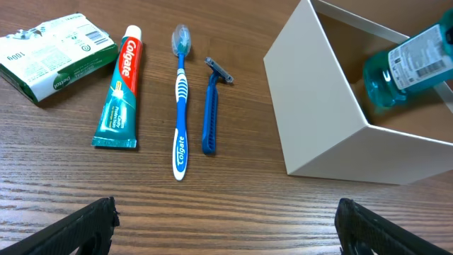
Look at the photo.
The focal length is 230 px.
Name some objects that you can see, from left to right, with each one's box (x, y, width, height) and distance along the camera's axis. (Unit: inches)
- green soap box: [0, 13, 118, 90]; 7.1 in
- toothpaste tube: [91, 26, 51, 122]; 7.6 in
- blue toothbrush: [172, 24, 19, 157]; 10.6 in
- blue razor: [202, 57, 32, 97]; 9.0 in
- white box: [264, 0, 189, 184]; 8.2 in
- teal bottle: [363, 9, 90, 98]; 10.7 in

